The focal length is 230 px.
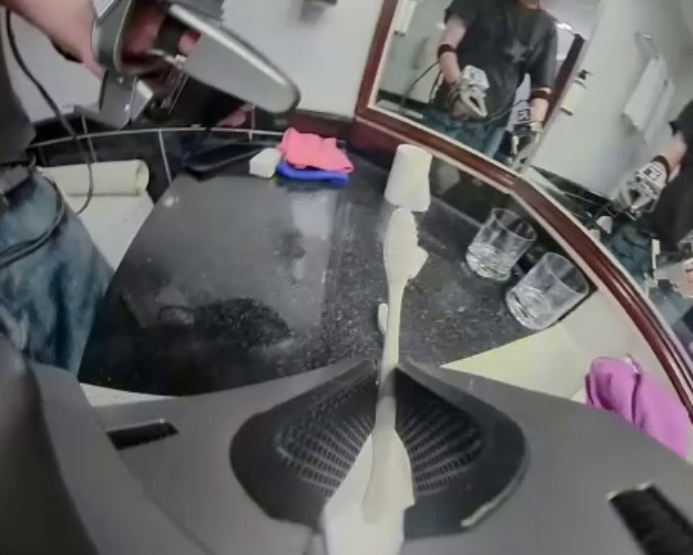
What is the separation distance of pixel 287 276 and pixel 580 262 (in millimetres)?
408

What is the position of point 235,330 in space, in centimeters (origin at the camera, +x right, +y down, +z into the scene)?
(-10.9, 5.3, 22.2)

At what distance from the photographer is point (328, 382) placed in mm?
91

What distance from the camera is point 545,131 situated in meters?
0.249

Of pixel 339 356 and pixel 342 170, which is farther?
pixel 342 170

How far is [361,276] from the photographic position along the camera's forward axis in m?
0.292

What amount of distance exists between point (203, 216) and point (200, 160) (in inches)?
6.76

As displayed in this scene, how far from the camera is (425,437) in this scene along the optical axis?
0.086 meters

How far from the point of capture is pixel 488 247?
0.998ft

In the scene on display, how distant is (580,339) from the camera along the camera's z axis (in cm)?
24.0

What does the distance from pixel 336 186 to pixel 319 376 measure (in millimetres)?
394

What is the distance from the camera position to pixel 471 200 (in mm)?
409

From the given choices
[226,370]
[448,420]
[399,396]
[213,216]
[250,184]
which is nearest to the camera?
[448,420]

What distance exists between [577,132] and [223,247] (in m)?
1.184

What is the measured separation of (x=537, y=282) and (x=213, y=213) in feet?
1.532

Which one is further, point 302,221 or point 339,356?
point 302,221

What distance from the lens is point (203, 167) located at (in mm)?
369

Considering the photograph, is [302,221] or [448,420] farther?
[302,221]

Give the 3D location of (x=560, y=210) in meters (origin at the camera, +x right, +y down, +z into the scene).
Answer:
(0.334, -0.096, 0.257)

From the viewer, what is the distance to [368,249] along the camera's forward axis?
327 mm

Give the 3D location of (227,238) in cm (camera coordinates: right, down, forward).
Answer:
(-15.8, -4.8, 29.4)

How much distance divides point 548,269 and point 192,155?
2.091 feet

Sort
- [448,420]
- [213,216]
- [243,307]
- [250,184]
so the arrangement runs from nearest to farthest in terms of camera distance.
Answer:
1. [448,420]
2. [243,307]
3. [213,216]
4. [250,184]
